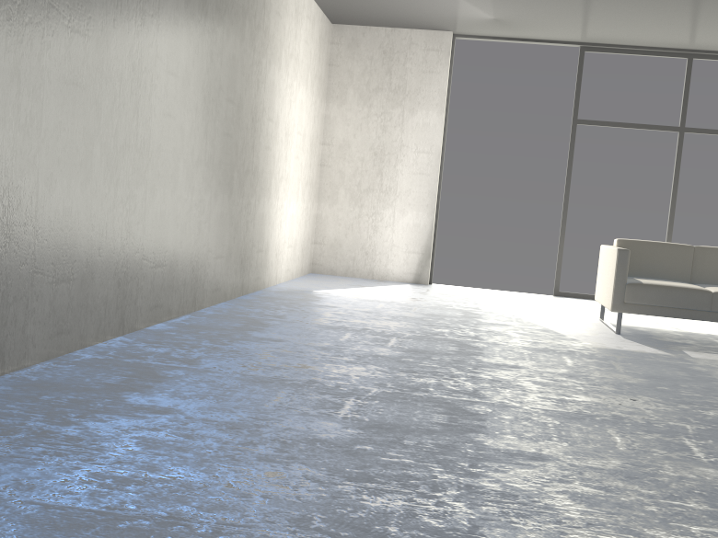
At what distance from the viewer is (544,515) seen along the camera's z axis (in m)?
2.00

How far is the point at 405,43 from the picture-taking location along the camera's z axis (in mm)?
8031

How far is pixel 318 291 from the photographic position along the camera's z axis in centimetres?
663

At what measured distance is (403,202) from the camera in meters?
8.13

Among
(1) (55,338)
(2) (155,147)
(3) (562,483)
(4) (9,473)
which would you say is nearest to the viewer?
(4) (9,473)

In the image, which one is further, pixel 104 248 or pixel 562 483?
pixel 104 248

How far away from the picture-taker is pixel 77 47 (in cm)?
325

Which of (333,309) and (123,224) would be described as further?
(333,309)

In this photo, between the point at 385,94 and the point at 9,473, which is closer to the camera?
the point at 9,473

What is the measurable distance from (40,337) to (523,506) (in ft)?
6.65

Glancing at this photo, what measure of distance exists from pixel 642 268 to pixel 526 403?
10.8 ft

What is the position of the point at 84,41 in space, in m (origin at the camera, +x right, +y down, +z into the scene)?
(-1.10, -0.91, 3.30)

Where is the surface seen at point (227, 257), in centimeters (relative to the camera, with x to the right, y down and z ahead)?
(-88, -8, 547)

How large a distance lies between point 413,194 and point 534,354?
3894 millimetres

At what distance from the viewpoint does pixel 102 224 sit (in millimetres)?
3613

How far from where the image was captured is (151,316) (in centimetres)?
426

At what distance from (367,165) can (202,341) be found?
4.50 metres

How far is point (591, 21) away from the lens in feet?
23.2

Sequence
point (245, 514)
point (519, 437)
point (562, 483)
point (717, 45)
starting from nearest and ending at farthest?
point (245, 514)
point (562, 483)
point (519, 437)
point (717, 45)

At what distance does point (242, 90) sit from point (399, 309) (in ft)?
6.19

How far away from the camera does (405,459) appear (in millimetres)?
2363

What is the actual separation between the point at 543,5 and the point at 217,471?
5.64 m

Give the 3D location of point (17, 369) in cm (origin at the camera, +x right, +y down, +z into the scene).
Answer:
(-126, 37, 305)
